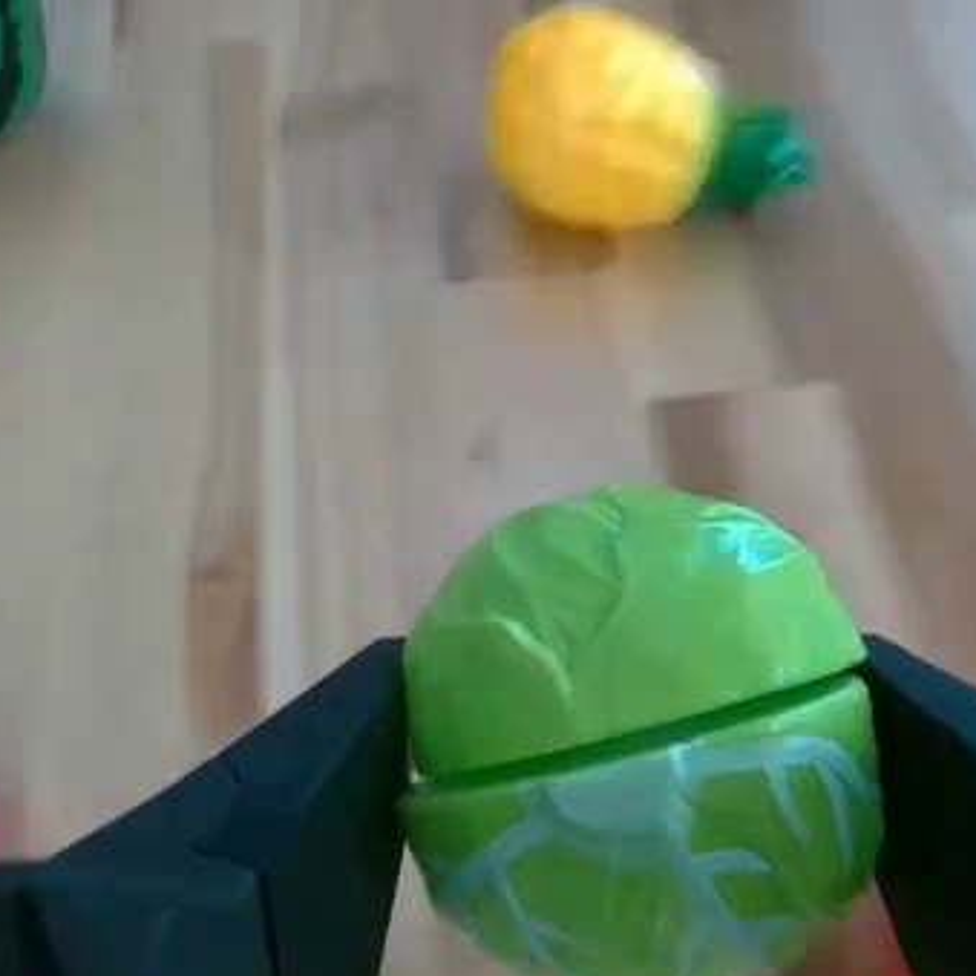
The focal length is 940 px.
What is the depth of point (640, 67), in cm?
20.4
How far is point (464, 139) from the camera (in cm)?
25.1
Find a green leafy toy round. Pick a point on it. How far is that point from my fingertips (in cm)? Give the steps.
Where the fingertips would meet: at (636, 679), depth ≈ 10.9 cm
Green leafy toy round: at (640, 807), depth ≈ 7.7 cm
Forward = object depth - fingertip depth = 7.7 - 10.9 = -3.2 cm
Right of the fingertips ≈ -0.3 cm
Down from the fingertips ≈ 0.5 cm
Total distance = √(forward² + right² + down²) = √((-3.2)² + (-0.3)² + 0.5²) = 3.3 cm
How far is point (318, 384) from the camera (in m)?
0.217
